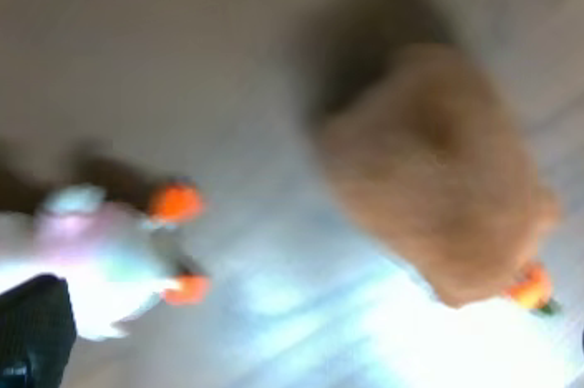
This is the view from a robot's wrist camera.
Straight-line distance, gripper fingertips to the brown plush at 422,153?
11.1 centimetres
